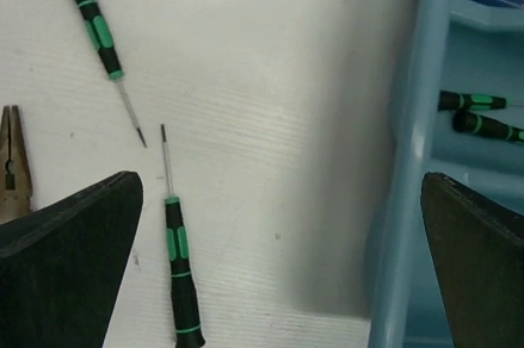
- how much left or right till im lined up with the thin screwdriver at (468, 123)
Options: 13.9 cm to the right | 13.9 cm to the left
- 13.9 cm to the right
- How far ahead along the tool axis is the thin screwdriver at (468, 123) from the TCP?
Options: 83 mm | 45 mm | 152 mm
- 152 mm
